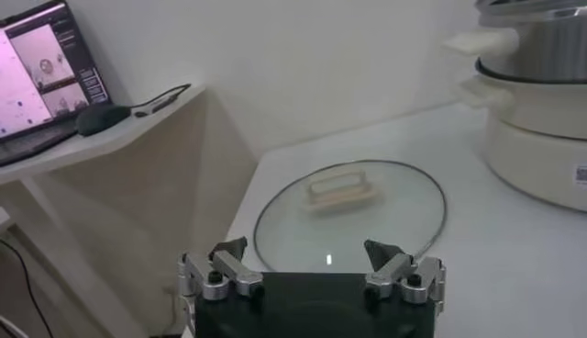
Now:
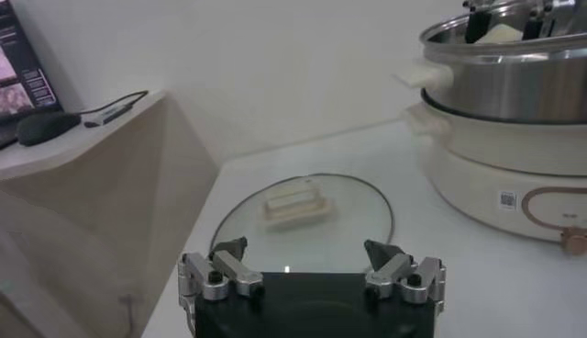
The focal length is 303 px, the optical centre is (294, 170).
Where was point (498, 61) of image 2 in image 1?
[575, 15]
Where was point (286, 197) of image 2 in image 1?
[331, 180]
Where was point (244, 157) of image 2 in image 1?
[283, 148]
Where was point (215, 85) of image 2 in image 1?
[255, 76]
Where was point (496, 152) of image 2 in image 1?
[571, 120]
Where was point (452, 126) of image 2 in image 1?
[515, 96]
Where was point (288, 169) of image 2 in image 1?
[329, 157]
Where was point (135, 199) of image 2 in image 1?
[178, 192]
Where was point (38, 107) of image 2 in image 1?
[93, 104]
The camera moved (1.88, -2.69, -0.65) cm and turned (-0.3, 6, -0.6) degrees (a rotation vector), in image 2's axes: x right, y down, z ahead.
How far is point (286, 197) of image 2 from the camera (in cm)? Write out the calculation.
Match in image 1: (331, 180)
Lens distortion: small
Corrected for the turn = (331, 180) rotated by (0.3, -6, 0.6) degrees = (299, 179)
Parallax in y = 179 - 197 = -18 px
Pixels from centre = 179 - 170 = 9 px
Depth = (focal length · move down - pixels from centre · move ahead) / parallax = (303 · (-2.69) - 9 · (-0.65)) / (-18) = (-815.07 - (-5.85)) / (-18) = -809.22 / (-18) = 45.0 cm
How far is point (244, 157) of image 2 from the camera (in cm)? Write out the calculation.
Match in image 1: (283, 148)
Lens distortion: small
Corrected for the turn = (283, 148) rotated by (0.3, -6, 0.6) degrees = (251, 146)
Parallax in y = 146 - 157 = -11 px
Pixels from centre = 146 - 170 = -24 px
Depth = (focal length · move down - pixels from centre · move ahead) / parallax = (303 · (-2.69) - (-24) · (-0.65)) / (-11) = (-815.07 - 15.6) / (-11) = -830.67 / (-11) = 75.5 cm
